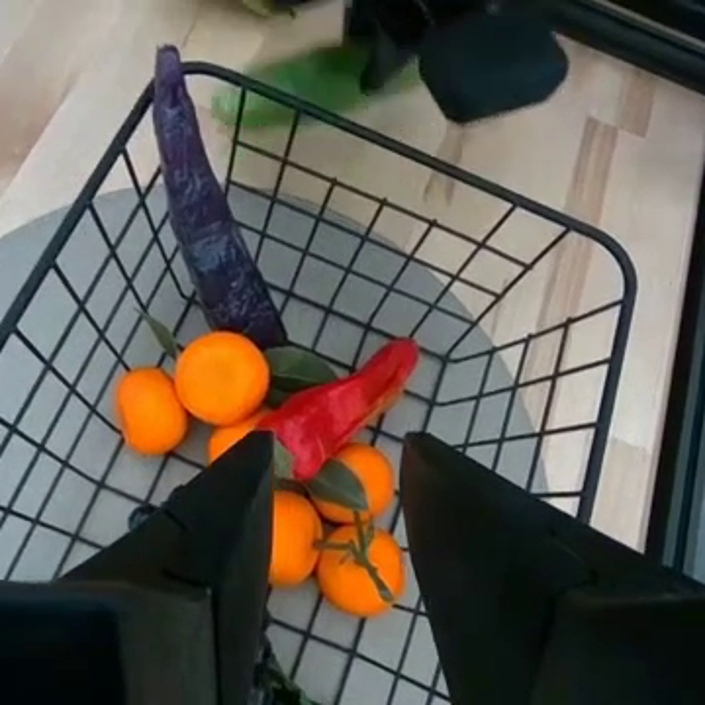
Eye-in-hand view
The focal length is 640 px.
(1) What's the lateral misalignment of the purple eggplant at (x=206, y=224) relative to the jaws? Give it in millimeters. Positive means right.
Solution: -46
(2) Report the distance the red chili at (x=331, y=408) lies ahead of the fingertips along the gripper's heading. Give it in millimeters.
Solution: 181
(3) Up or down, and how much, to bring the fingers in line with the purple eggplant at (x=206, y=224) in the wrist camera picture? Give it in millimeters. Count up as positive.
Solution: +12
(4) gripper pushed 97 mm where it points... still short of the purple eggplant at (x=206, y=224)?
Solution: yes
